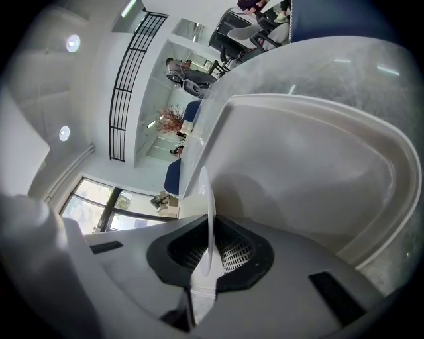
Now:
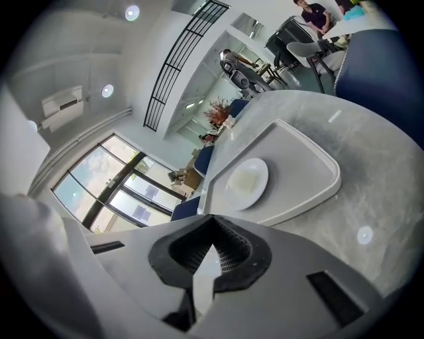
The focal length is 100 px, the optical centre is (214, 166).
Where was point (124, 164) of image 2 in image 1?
[103, 206]
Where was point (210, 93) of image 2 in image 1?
[167, 105]
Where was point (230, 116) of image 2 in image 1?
[185, 121]
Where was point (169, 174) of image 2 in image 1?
[151, 201]
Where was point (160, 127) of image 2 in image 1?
[127, 155]
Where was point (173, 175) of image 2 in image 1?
[156, 200]
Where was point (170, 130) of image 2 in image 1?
[138, 155]
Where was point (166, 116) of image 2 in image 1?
[130, 142]
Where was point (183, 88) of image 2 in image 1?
[139, 108]
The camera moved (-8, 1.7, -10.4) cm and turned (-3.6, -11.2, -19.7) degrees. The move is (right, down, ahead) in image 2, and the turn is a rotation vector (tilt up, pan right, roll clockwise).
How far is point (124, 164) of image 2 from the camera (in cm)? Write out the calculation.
Match in image 1: (103, 206)
Lens distortion: too large to triangulate
Estimated depth ≈ 328.0 cm
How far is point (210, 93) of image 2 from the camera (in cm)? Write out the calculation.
Match in image 1: (167, 105)
Lens distortion: too large to triangulate
Estimated depth ≈ 514.7 cm
